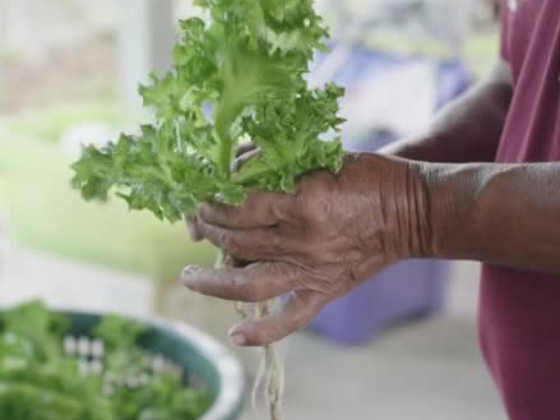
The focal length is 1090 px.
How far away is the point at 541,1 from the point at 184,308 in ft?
4.96

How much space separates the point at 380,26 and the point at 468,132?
2.30m

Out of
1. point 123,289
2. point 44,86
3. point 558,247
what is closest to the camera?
point 558,247

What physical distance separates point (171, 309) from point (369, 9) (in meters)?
1.90

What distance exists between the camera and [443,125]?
4.18 ft

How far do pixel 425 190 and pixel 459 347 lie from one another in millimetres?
2365

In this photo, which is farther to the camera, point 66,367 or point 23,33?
point 23,33

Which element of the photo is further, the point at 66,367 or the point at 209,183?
the point at 66,367

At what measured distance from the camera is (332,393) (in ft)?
9.40

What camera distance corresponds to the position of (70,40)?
391cm

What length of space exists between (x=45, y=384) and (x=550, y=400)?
81 centimetres

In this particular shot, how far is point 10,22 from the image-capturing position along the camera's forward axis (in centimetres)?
356

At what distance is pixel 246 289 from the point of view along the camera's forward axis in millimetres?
928

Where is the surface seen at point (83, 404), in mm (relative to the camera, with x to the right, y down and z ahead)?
(-294, 290, 1635)

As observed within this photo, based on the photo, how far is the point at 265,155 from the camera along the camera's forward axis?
920 mm

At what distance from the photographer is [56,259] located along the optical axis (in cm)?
252

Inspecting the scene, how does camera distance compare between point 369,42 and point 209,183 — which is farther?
point 369,42

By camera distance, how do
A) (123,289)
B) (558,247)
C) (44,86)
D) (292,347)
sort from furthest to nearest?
(44,86) → (292,347) → (123,289) → (558,247)

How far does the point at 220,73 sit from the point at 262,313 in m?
0.25

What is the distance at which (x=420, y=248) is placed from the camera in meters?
0.95

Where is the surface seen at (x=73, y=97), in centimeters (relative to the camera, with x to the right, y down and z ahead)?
(-75, -41, 394)

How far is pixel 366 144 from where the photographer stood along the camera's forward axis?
9.73 ft

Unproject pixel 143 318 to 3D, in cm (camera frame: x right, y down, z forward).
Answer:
(-24, 19, 191)
